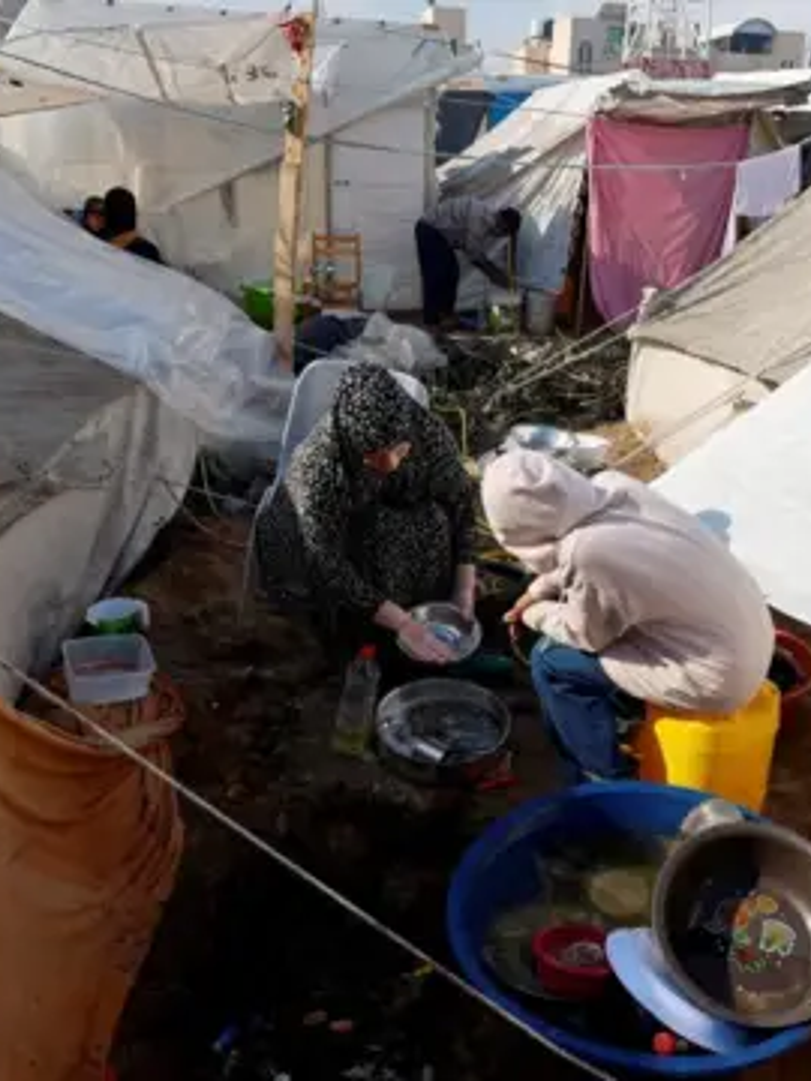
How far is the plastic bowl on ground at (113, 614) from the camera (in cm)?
350.2
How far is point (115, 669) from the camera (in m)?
3.312
